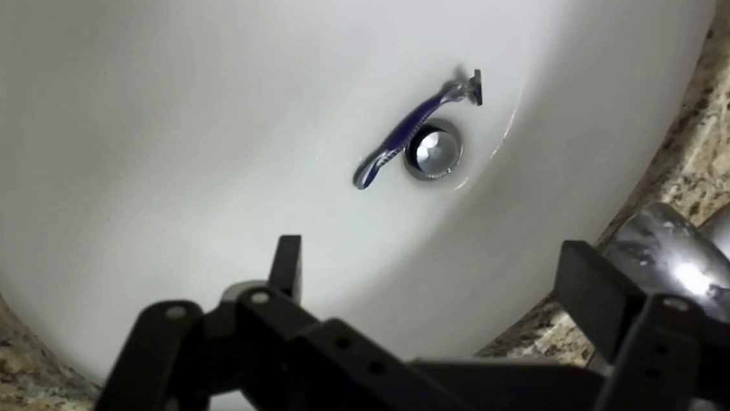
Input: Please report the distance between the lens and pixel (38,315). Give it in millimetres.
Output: Close to 209 mm.
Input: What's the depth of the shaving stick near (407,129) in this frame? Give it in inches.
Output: Approximately 14.3 in.
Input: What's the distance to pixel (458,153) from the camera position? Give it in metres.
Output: Estimated at 0.395 m.
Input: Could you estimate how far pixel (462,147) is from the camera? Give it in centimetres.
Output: Looks like 39.5 cm.
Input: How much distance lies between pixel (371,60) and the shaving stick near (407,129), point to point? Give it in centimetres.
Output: Close to 5.8 cm.
